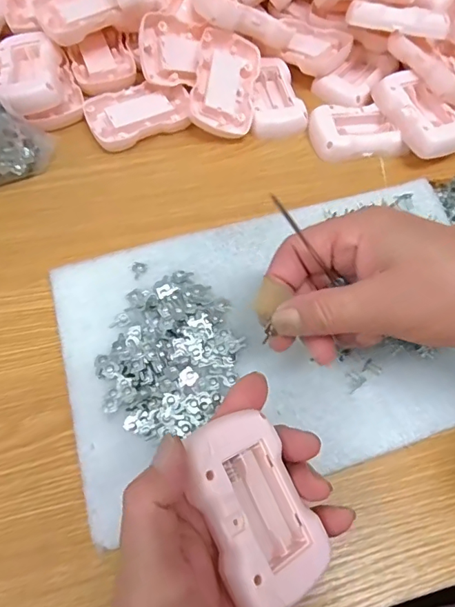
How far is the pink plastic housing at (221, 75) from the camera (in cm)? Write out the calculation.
Edges: (235, 33), (215, 135)
Actual span ≈ 8.6 cm
Apparent span = sqrt((235 - 215)^2 + (135 - 33)^2) = 104 px
Focal length ≈ 470 px
Depth = focal length * actual span / apparent span = 470 * 8.6 / 104 = 38.9 cm
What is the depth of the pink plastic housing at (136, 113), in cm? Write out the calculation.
Edges: (88, 127), (189, 97)
Actual span ≈ 8.8 cm
Apparent span = sqrt((189 - 88)^2 + (127 - 97)^2) = 105 px
Depth = focal length * actual span / apparent span = 470 * 8.8 / 105 = 39.4 cm
